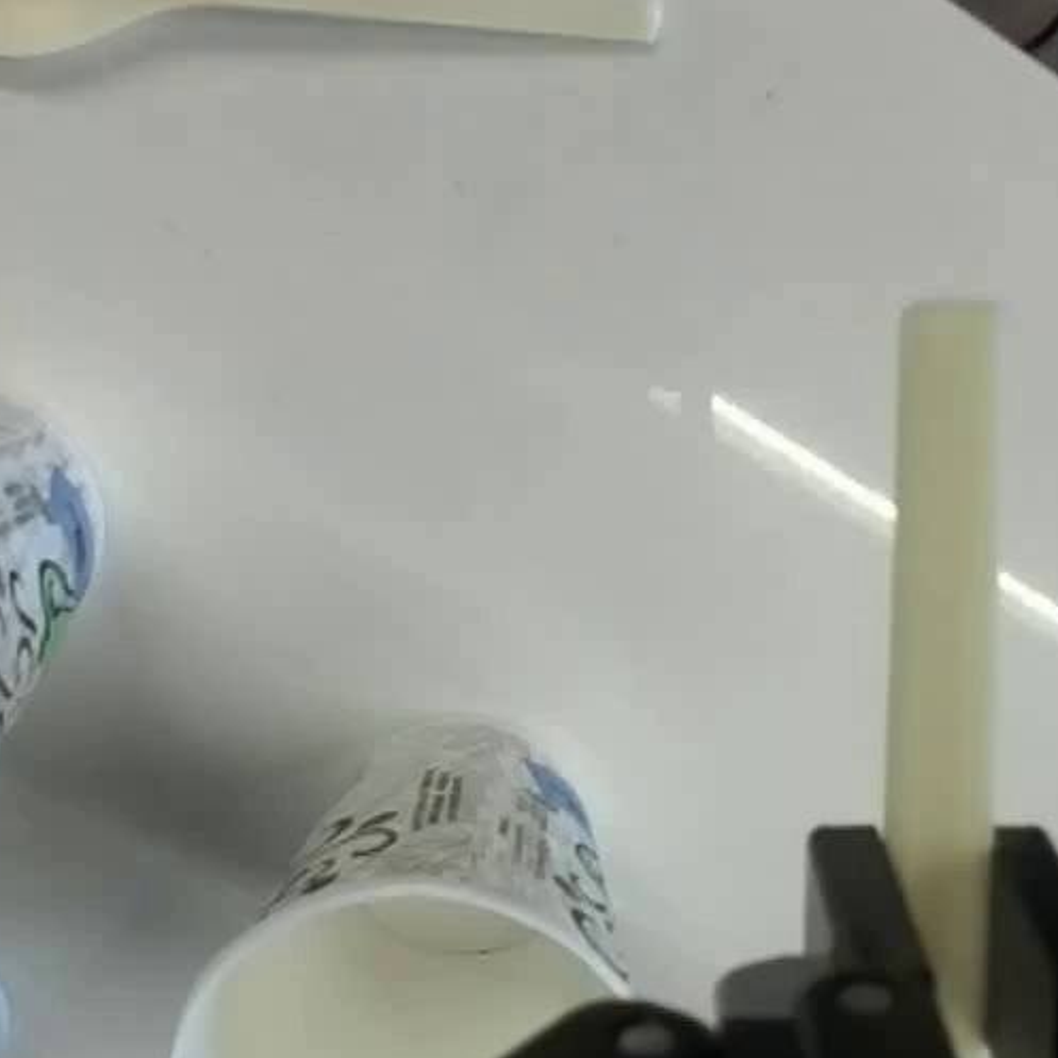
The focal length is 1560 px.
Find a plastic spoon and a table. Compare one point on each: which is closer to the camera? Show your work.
Plastic spoon: at (944, 556), depth ~ 16.4 cm
Table: at (480, 367), depth ~ 34.2 cm
Depths: 16.4 < 34.2
Answer: plastic spoon
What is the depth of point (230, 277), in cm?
33.2
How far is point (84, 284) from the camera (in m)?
0.331
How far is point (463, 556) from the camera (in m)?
0.357
